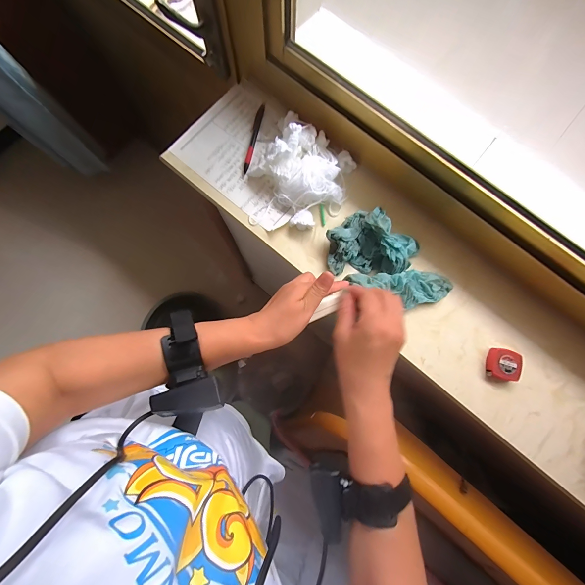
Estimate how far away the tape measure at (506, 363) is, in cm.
45.1
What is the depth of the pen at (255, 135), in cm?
52.2
